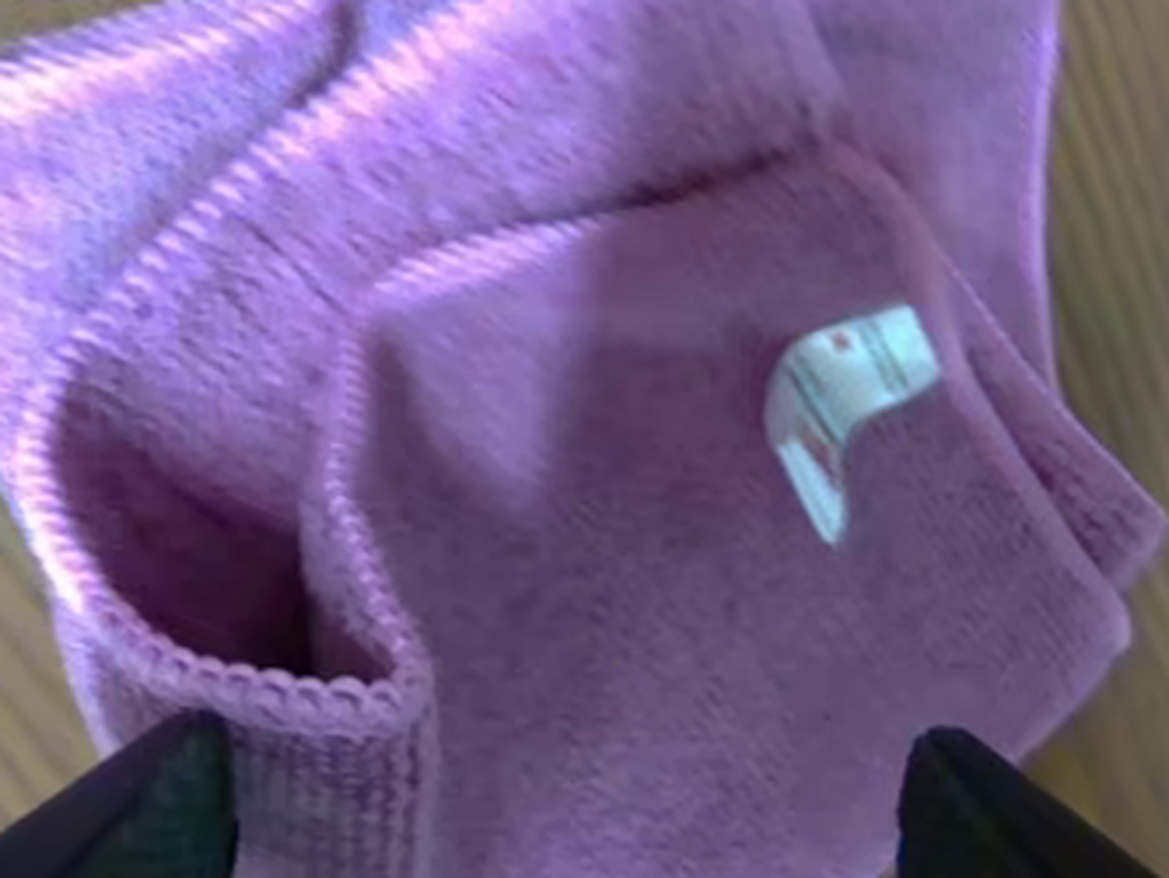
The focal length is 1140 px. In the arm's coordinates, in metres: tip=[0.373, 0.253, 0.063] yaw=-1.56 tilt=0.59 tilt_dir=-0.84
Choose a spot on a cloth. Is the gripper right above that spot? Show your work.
Cloth: pixel (397, 225)
Spot straight below the gripper: (333, 624)
Gap right in the image ≈ 0.008 m
Gap up in the image ≈ 0.055 m
Image right, in the arm's axes = (cos(yaw), sin(yaw)) = (cos(-1.56), sin(-1.56)) = (0.011, -1.000)
Image up, in the arm's axes = (-sin(yaw), cos(yaw)) = (1.000, 0.011)
Move = gap right * image right + gap up * image up = 0.008 * (0.011, -1.000) + 0.055 * (1.000, 0.011) = (0.055, -0.007) m
Target = tip + move = (0.373, 0.253) + (0.055, -0.007) = (0.428, 0.246) m
Length of the move = sqrt(0.055^2 + (-0.007)^2) = 0.055 m
Lined up (within 0.02 m)? 0.055 >= 0.02, so no
